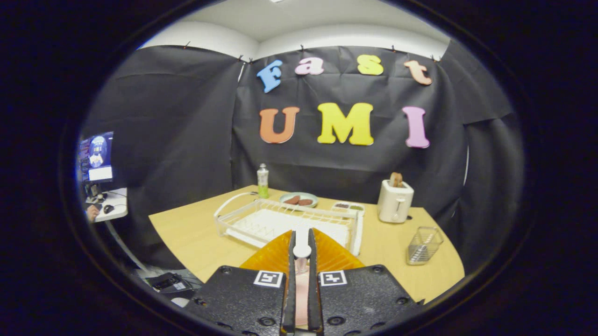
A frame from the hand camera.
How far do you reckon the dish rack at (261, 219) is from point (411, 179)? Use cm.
About 87.3 cm.

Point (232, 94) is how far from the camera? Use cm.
About 102.9 cm.

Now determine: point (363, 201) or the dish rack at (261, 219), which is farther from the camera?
Point (363, 201).

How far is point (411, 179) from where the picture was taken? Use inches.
About 29.9 in.

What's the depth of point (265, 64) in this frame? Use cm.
About 97.8 cm.

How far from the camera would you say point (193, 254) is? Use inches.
About 9.8 in.

